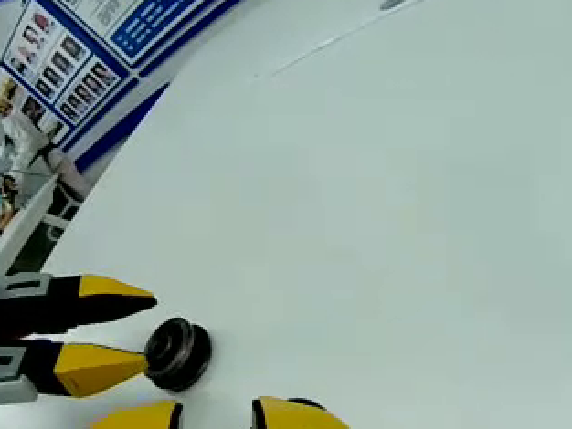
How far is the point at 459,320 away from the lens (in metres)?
0.135

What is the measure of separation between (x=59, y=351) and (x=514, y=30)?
353 millimetres

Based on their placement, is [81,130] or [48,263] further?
[81,130]

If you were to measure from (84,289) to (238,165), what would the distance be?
19.5 cm

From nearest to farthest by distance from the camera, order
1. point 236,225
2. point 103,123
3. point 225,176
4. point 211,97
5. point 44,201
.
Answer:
1. point 236,225
2. point 225,176
3. point 211,97
4. point 44,201
5. point 103,123

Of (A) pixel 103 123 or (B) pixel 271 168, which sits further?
(A) pixel 103 123

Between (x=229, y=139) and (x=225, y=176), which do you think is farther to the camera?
(x=229, y=139)

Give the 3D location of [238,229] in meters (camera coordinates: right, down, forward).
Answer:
(-0.034, 0.011, 0.279)

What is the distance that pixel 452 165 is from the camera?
18.9 cm

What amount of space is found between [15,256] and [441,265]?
202.6 centimetres

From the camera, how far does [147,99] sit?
9.197 feet

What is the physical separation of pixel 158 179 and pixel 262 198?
0.836 ft

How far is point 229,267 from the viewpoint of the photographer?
0.254m

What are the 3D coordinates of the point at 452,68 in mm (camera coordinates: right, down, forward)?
(120, -100, 241)

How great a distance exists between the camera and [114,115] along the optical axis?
299.1cm

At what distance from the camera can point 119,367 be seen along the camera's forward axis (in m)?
0.170

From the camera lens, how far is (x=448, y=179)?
0.184 metres

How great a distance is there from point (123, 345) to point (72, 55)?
119.65 inches

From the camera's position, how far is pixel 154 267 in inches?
12.78

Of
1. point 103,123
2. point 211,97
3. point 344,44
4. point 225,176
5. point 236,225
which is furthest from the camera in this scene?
point 103,123

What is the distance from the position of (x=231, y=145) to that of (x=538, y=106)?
302 mm

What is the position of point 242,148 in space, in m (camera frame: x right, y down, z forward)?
(-0.042, -0.065, 0.377)

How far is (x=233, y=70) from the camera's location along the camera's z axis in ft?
2.070
